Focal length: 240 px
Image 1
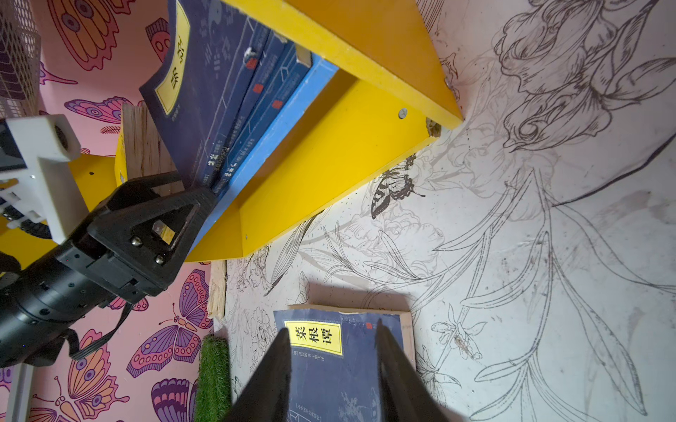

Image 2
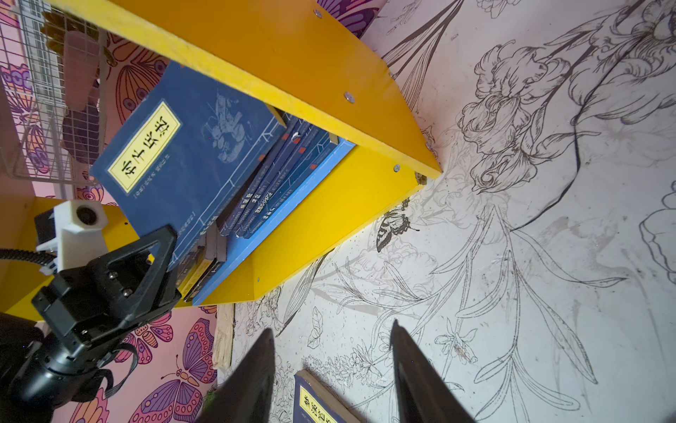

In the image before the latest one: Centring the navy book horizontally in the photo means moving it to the right.
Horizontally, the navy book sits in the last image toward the left.
